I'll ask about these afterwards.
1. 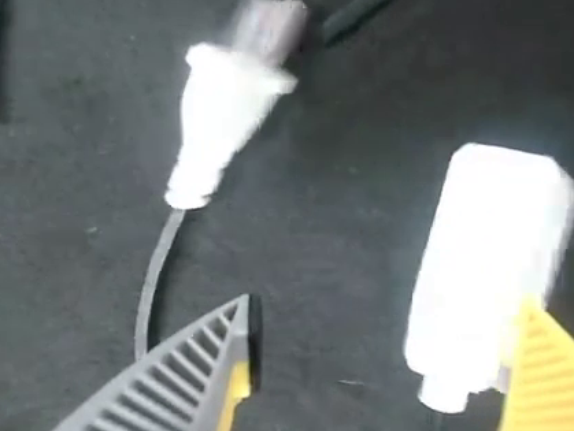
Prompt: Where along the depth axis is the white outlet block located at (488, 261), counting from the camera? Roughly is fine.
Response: It's about 13 cm away.

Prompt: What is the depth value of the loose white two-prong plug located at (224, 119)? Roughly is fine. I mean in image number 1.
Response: Its depth is about 15 cm.

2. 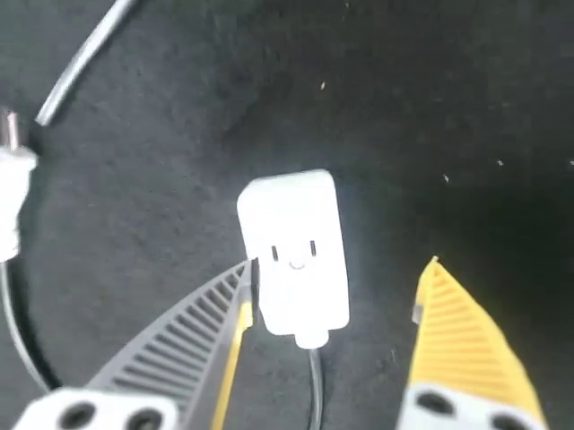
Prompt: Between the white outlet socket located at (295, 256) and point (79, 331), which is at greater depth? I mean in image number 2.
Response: Point (79, 331), it's more distant.

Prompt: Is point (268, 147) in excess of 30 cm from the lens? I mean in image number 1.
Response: Nope.

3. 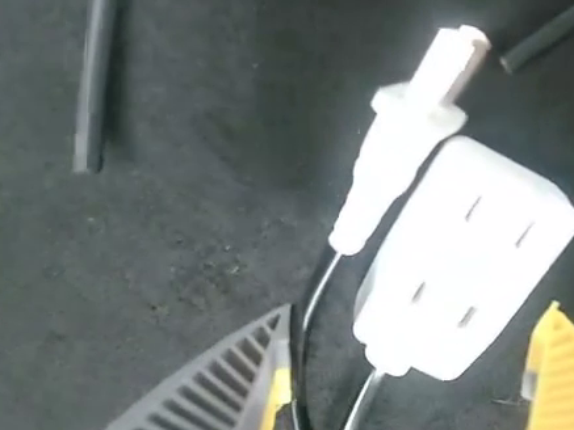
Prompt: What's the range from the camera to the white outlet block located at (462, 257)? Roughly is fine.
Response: 12 cm.

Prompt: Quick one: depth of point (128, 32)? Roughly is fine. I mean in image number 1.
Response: Around 15 cm.

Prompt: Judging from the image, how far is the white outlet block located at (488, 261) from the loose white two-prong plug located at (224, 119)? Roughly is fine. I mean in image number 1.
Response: I get 7 cm.

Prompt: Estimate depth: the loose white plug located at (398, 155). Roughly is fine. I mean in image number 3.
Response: It's about 12 cm away.

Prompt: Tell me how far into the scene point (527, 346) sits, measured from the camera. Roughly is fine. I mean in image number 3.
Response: Looks like 15 cm.

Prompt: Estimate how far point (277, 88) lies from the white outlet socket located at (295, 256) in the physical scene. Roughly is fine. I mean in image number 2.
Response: 5 cm

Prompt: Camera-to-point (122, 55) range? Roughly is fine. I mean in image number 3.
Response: The camera is 13 cm from point (122, 55).

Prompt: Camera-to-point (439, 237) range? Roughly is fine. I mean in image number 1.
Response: Point (439, 237) sits about 15 cm away.

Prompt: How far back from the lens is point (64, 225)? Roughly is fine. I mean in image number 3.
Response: 14 cm.

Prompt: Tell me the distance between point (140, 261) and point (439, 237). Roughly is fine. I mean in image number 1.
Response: It's about 8 cm.

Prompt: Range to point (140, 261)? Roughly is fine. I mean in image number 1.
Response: Maybe 17 cm.

